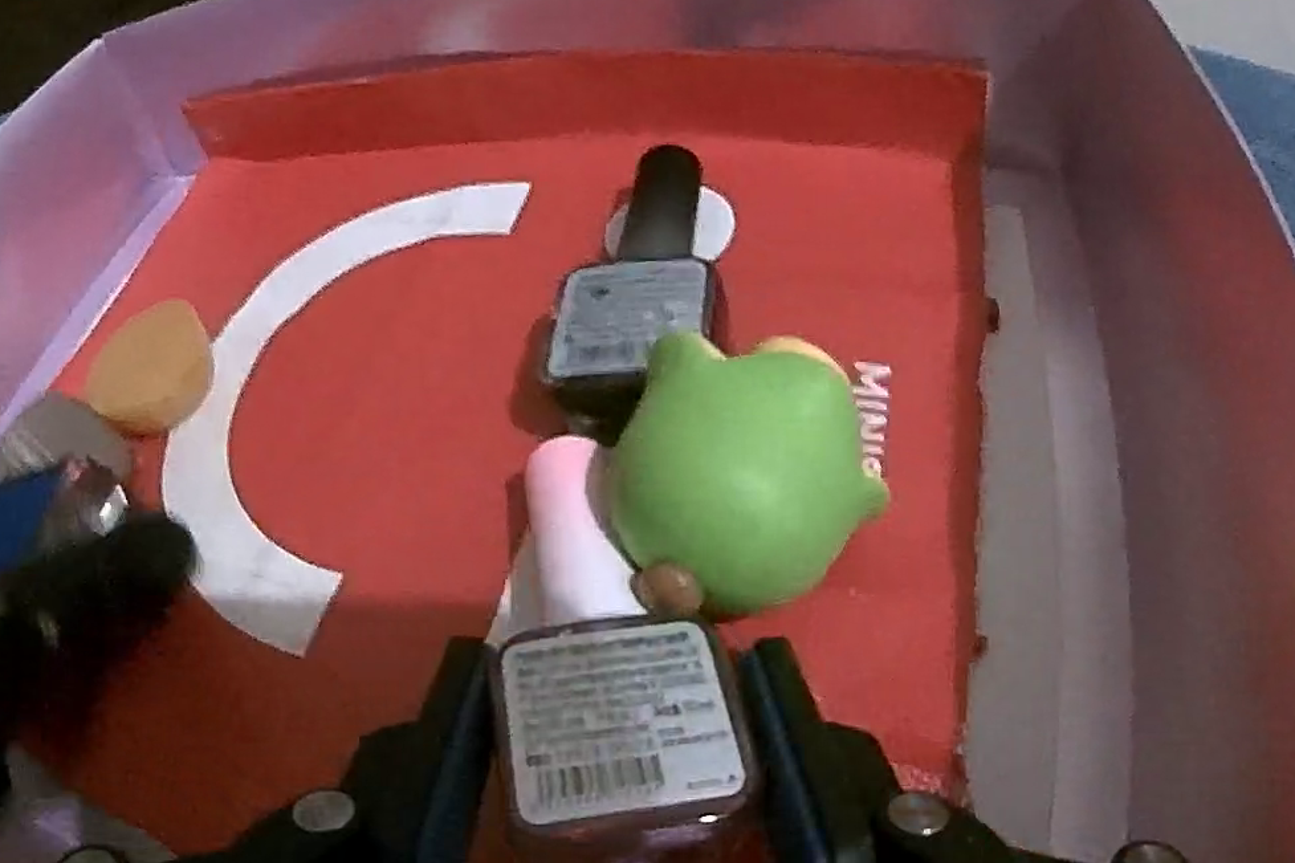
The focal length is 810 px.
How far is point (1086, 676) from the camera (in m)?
0.120
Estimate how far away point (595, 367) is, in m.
0.150
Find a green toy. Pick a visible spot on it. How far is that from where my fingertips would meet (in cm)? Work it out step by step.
Where the fingertips would meet: pixel (623, 679), depth ≈ 12.9 cm
Green toy: pixel (742, 483), depth ≈ 11.6 cm
Forward = object depth - fingertip depth = 11.6 - 12.9 = -1.3 cm
Right of the fingertips ≈ 1.7 cm
Down from the fingertips ≈ -3.2 cm
Straight-line distance = √(forward² + right² + down²) = √((-1.3)² + 1.7² + (-3.2)²) = 3.8 cm
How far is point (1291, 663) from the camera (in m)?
0.069
